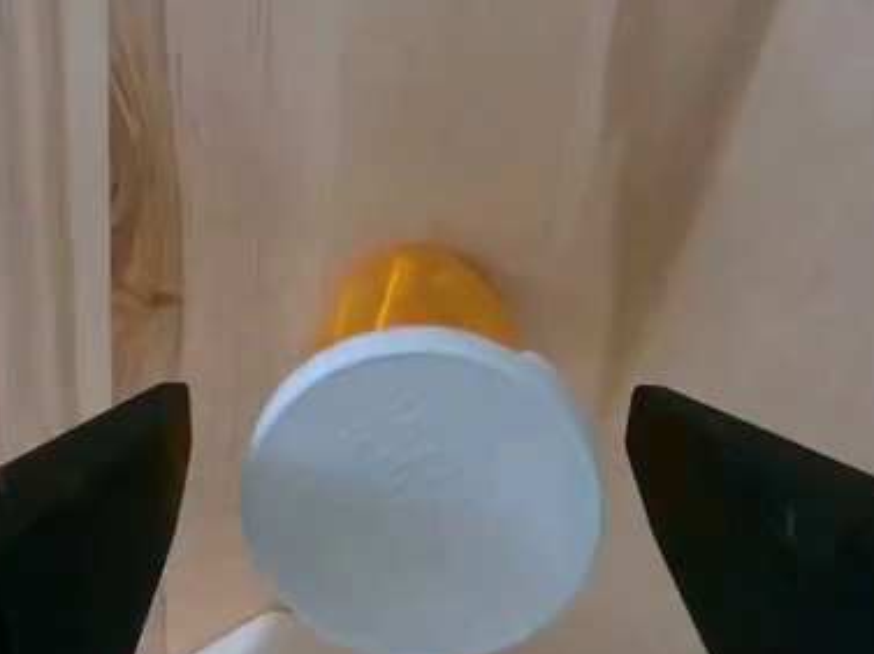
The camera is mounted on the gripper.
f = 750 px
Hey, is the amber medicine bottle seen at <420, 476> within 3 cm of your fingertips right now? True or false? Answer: true
